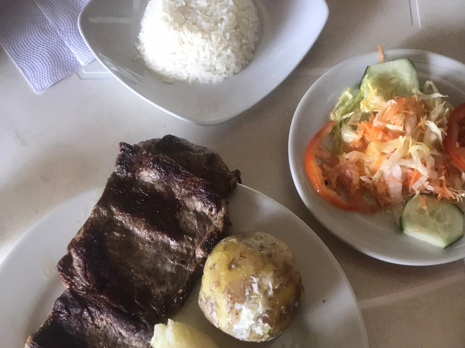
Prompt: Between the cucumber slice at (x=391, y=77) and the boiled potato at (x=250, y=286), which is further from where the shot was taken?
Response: the cucumber slice

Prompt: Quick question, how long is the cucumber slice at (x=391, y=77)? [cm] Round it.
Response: about 4 cm

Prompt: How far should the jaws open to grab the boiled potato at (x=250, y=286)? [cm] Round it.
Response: about 7 cm

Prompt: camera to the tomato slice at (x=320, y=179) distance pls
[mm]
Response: about 306 mm

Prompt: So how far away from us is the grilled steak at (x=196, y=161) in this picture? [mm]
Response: about 300 mm

